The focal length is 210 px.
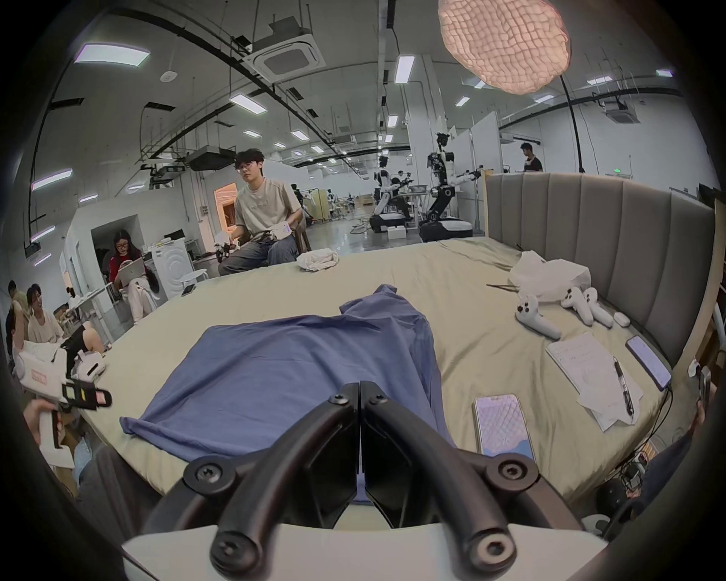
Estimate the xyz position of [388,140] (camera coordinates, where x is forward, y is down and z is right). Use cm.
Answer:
(598.3, -499.0, 83.1)

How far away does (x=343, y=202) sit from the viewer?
20.649 feet

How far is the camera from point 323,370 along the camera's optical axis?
379 mm

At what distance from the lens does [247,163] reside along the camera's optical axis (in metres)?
1.167

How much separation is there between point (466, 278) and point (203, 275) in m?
2.111

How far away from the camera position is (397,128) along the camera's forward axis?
18.661 feet

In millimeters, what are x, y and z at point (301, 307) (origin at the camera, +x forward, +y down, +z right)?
(624, 49, -185)

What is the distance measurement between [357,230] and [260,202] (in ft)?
11.255

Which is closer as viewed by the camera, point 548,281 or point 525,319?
point 525,319

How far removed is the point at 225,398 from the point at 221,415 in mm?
43

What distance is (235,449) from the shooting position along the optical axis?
0.221m

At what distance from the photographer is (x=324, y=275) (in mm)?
852

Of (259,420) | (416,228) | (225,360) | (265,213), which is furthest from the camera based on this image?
(416,228)

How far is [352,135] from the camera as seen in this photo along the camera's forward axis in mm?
6160

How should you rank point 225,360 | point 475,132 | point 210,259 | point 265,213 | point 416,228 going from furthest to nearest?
point 210,259 → point 416,228 → point 475,132 → point 265,213 → point 225,360

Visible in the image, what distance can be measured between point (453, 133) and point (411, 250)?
3.769 m

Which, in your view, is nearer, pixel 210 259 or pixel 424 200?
pixel 424 200

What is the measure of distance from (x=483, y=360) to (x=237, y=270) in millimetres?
1486

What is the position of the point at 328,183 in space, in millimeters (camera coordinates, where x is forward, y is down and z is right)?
(6359, -3477, -1124)

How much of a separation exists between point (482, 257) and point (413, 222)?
3.655m

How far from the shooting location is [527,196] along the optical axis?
2.078 feet

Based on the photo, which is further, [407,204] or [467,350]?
[407,204]

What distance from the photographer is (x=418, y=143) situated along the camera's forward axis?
475.3 centimetres
